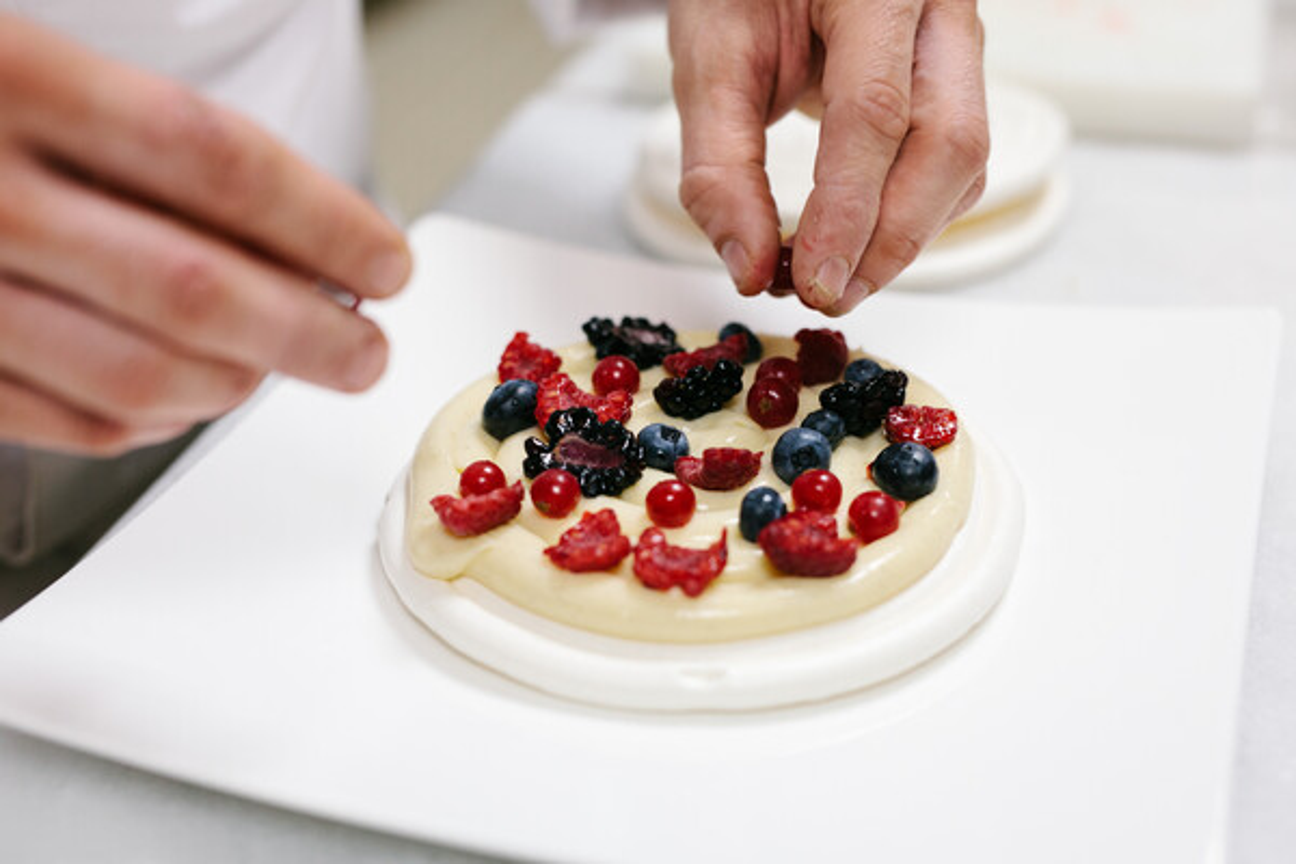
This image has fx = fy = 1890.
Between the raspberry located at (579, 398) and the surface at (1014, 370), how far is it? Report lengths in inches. approx. 5.0 inches
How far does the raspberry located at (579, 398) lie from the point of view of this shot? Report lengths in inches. approx. 18.4 inches
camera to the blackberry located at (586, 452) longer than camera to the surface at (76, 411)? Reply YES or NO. YES
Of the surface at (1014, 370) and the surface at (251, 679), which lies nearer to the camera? the surface at (251, 679)
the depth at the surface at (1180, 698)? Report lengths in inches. approx. 15.9 inches
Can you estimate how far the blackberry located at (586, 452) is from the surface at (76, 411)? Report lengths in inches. approx. 4.8 inches
